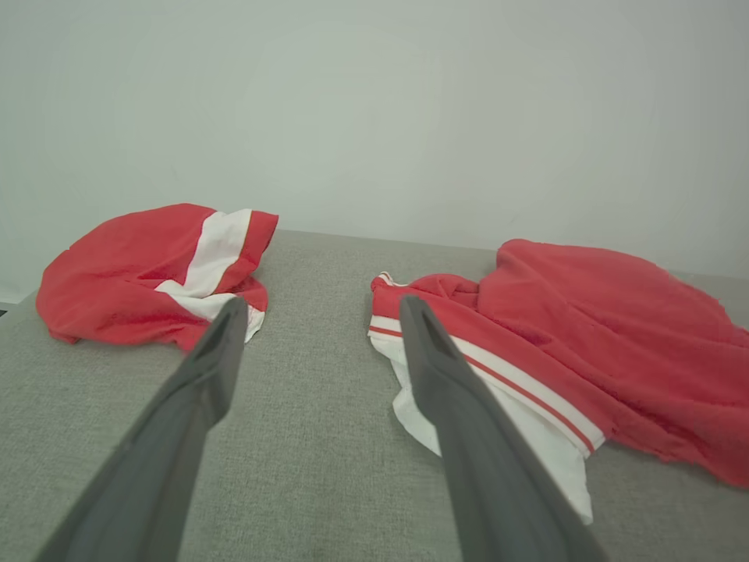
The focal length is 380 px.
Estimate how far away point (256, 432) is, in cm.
22.8
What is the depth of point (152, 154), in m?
0.627
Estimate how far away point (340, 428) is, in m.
0.231
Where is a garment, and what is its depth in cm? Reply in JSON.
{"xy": [140, 283], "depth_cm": 28.1}
